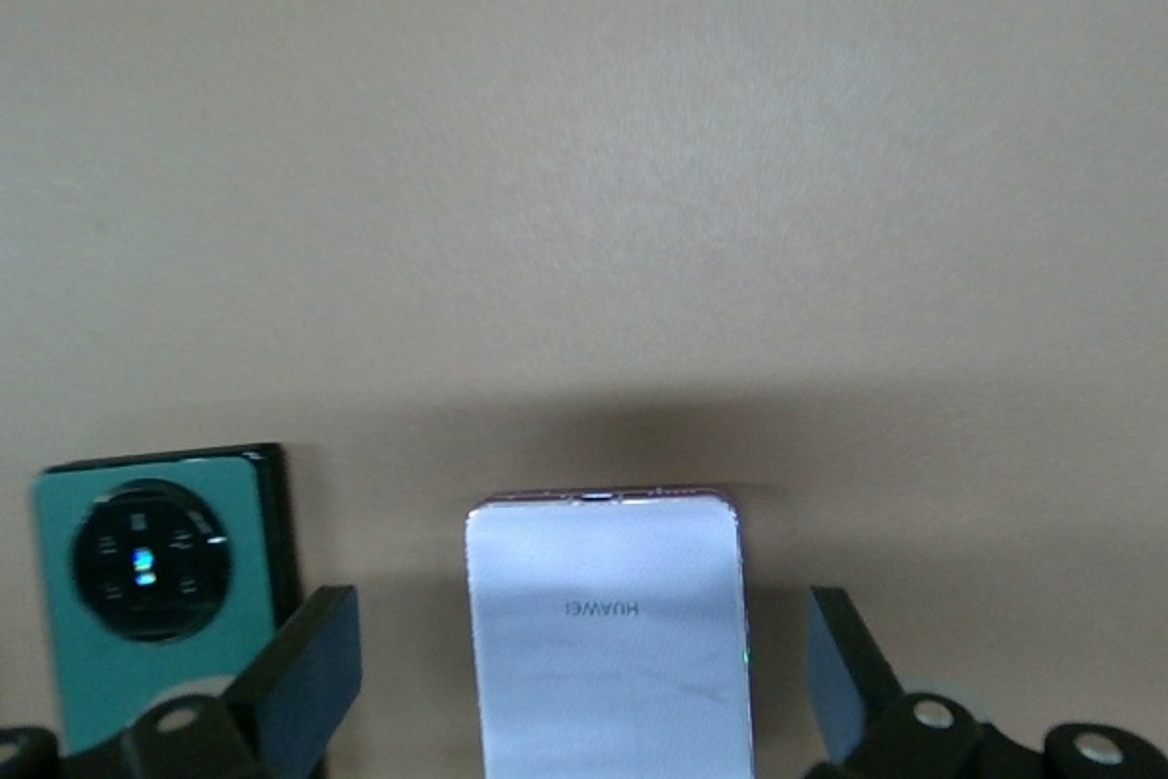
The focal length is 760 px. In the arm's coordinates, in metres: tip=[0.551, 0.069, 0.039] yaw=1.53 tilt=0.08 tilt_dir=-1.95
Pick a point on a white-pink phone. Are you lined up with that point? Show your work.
White-pink phone: at (606, 635)
Going straight down, the gripper lands at: (596, 565)
Offset right in the image ≈ 0.002 m
Offset up in the image ≈ -0.018 m
Image right, in the arm's axes = (cos(yaw), sin(yaw)) = (cos(1.53), sin(1.53)) = (0.041, 0.999)
Image up, in the arm's axes = (-sin(yaw), cos(yaw)) = (-0.999, 0.041)
Move = offset right × image right + offset up × image up = 0.002 × (0.041, 0.999) + (-0.018) × (-0.999, 0.041) = (0.018, 0.001) m
Target = tip + move = (0.551, 0.069) + (0.018, 0.001) = (0.569, 0.070) m
Length of the move = √(0.018² + 0.001²) = 0.018 m
Lined up (within 0.02 m)? 0.018 < 0.02, so yes
